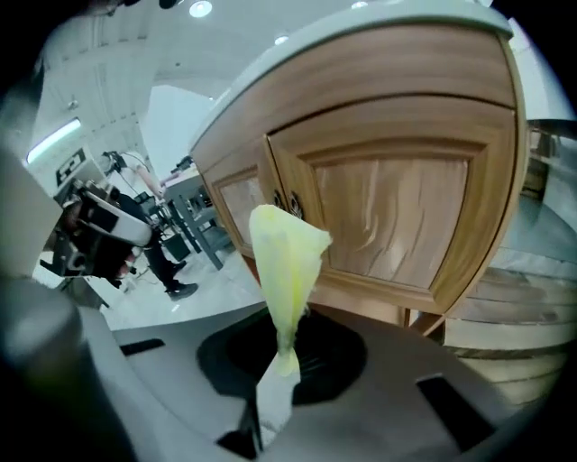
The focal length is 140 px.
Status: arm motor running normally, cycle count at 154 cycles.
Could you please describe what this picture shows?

A wide-angle view from a gripper shows a pale yellow, cloth-like item in front of a wooden cabinet, with a workspace and a person in dark clothing in the background.

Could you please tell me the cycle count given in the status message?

The cycle count is 154 cycles.

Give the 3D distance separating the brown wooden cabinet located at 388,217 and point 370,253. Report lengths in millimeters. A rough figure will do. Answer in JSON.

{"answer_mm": 60}

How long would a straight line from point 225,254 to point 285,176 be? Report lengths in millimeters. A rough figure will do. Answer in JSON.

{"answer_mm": 1266}

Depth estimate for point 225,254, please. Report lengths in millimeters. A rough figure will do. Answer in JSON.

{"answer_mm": 1256}

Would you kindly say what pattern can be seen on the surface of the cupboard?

Wood grain

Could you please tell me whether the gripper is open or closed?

The gripper appears to be closed, pinching the pale yellow item.

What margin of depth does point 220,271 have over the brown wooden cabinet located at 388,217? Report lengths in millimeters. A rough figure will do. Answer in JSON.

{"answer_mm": 929}

